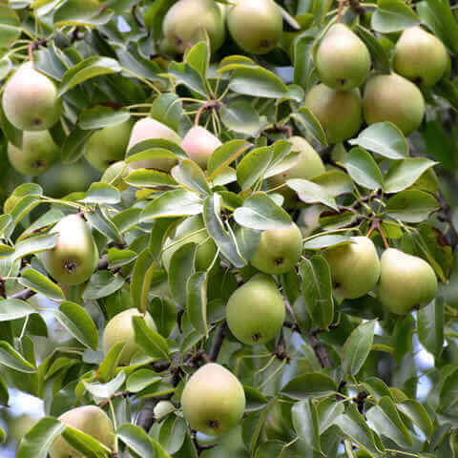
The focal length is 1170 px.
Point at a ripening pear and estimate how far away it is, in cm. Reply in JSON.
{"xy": [213, 400], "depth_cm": 111.6}
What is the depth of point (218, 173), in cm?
120.1
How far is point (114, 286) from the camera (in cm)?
127.5
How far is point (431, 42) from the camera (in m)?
1.414
